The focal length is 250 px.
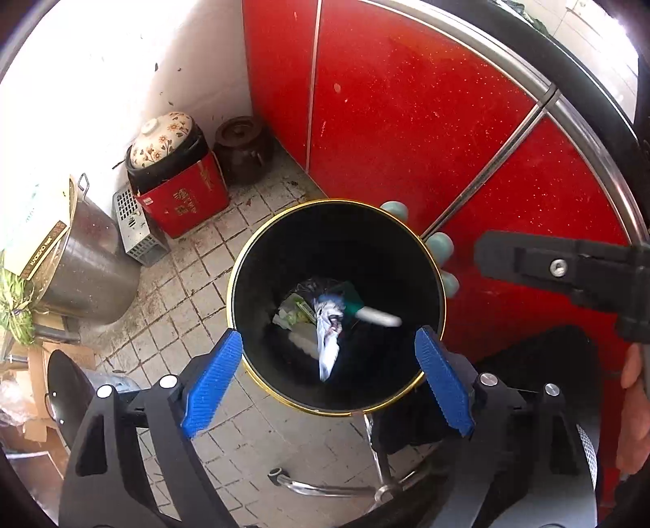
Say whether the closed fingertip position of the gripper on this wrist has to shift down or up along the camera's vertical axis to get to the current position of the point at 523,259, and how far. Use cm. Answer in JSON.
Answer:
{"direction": "up", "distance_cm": 3.6}

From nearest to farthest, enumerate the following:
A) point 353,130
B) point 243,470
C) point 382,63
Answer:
point 382,63, point 353,130, point 243,470

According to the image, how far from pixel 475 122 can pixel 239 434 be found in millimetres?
894

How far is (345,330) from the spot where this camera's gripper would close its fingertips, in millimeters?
327

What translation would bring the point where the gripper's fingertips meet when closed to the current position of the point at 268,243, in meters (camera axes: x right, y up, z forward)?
(-0.069, 0.059, 0.162)

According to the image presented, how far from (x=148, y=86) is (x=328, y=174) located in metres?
0.64

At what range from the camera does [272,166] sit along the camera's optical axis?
91.3 cm

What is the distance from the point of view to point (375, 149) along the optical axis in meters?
0.43

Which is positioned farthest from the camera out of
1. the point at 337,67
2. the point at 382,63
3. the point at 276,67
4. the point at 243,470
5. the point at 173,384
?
the point at 243,470

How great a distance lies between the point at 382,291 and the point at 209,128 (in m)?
0.84

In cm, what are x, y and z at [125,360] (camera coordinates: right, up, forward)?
(-70.5, -34.2, 61.4)

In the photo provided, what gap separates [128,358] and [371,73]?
1.04m

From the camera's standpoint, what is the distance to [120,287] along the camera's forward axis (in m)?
0.61

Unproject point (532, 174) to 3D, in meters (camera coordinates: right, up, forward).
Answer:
(0.239, 0.103, 0.201)

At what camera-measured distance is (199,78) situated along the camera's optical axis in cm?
55.8

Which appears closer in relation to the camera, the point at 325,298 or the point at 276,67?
the point at 325,298

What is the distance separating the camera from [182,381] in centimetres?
6.9

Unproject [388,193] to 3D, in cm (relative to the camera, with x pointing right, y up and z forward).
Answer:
(12.5, 13.9, 47.8)

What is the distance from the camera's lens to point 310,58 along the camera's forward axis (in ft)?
1.27

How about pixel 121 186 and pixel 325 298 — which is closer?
pixel 325 298

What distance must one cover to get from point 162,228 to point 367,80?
74.8 centimetres

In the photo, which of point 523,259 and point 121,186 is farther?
point 121,186

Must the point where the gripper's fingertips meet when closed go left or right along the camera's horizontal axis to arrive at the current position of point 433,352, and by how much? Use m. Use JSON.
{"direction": "right", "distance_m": 0.044}

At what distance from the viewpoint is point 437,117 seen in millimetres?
275

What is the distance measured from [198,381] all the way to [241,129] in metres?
0.85

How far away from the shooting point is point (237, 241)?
79.9 centimetres

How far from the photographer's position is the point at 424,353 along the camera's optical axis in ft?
0.32
